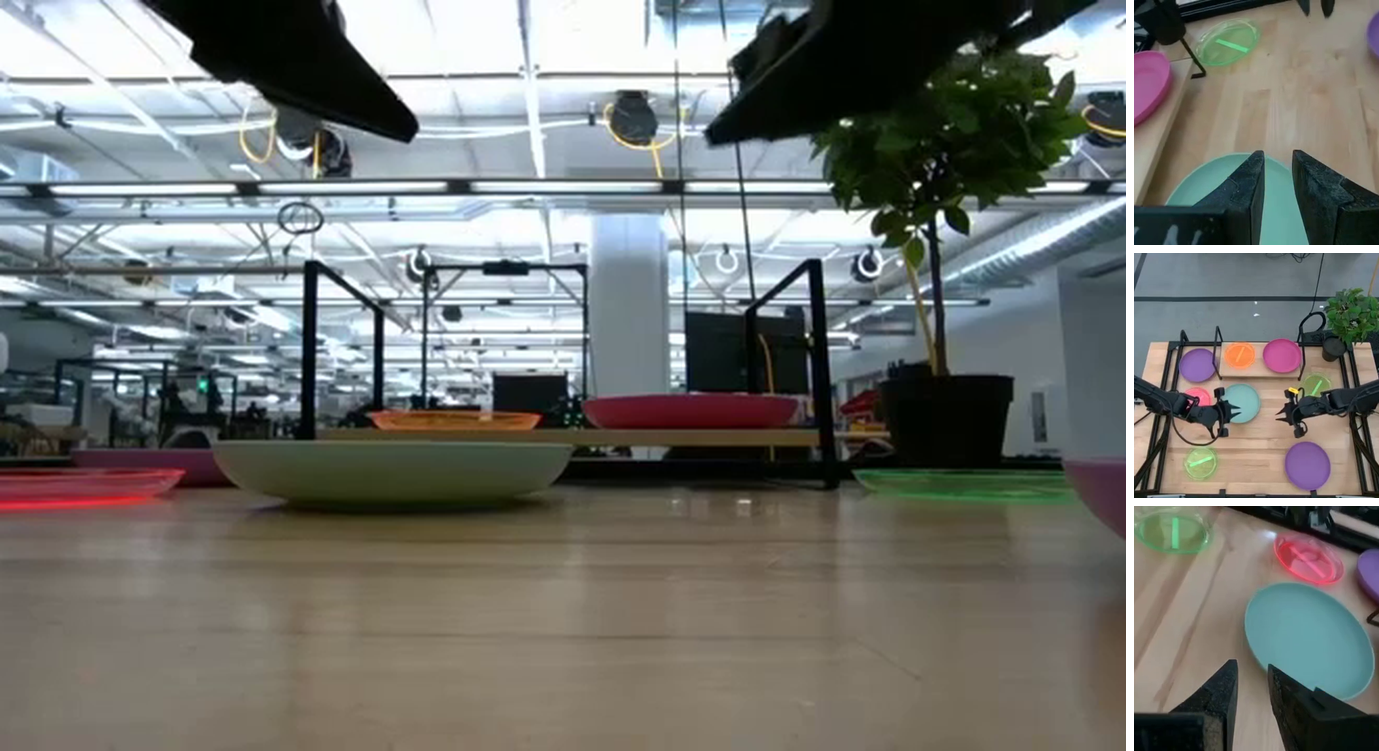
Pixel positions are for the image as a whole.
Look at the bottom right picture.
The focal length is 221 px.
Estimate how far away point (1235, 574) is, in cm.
39.3
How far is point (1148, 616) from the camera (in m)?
0.31
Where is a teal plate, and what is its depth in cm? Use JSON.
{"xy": [1308, 635], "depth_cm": 34.1}
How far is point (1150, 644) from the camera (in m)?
0.28
